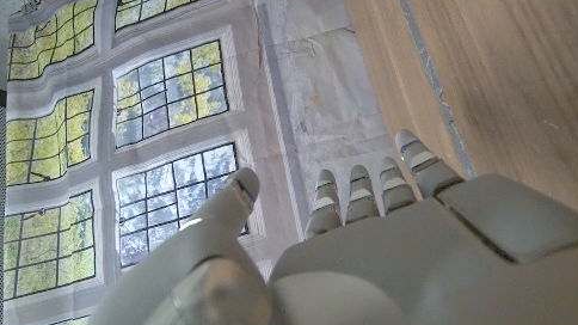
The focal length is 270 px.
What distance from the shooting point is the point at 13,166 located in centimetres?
70.9

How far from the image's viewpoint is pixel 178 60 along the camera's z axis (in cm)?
62.4

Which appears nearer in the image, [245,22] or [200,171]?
[200,171]

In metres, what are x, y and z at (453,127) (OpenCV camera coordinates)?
(0.148, -0.029, 0.223)

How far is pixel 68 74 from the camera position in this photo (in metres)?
0.730

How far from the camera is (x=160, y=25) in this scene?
66.6 centimetres

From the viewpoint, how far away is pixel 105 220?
601 mm

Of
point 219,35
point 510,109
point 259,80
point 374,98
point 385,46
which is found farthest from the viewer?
point 219,35

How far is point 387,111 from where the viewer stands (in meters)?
0.444

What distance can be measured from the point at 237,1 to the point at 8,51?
2.279ft

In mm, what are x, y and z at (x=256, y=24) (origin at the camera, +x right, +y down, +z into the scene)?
(-69, -282, 594)

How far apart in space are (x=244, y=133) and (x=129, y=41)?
38.7 cm

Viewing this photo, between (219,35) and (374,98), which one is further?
(219,35)

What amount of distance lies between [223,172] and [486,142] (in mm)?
452

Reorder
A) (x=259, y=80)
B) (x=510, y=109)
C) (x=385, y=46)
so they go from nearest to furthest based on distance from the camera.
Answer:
1. (x=510, y=109)
2. (x=385, y=46)
3. (x=259, y=80)

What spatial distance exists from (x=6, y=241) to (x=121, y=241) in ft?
0.932

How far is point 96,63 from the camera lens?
705 mm

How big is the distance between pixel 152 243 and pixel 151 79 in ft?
1.080

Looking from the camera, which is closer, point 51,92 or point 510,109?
point 510,109

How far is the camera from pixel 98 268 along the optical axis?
58.9 centimetres

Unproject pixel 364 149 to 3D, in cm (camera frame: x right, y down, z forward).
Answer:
(14.8, -2.3, 49.8)

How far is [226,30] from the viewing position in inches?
23.92

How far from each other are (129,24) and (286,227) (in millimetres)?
608
